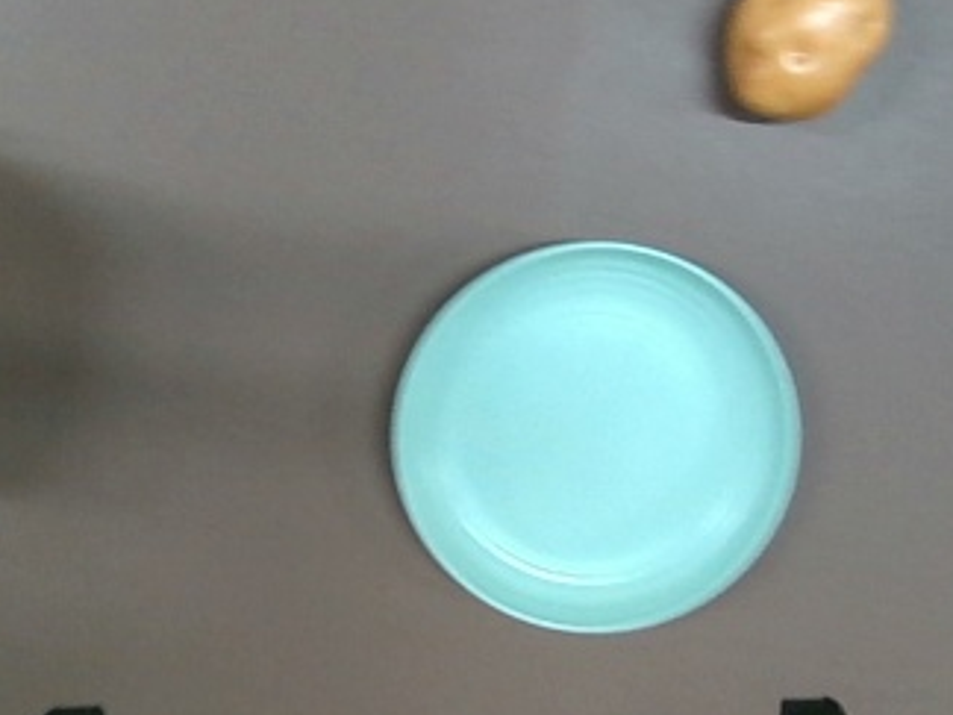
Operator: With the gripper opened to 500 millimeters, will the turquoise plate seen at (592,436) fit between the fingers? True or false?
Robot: True.
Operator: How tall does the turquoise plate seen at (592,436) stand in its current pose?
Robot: ~20 millimeters.
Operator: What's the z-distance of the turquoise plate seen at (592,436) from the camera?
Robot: ~574 millimeters.
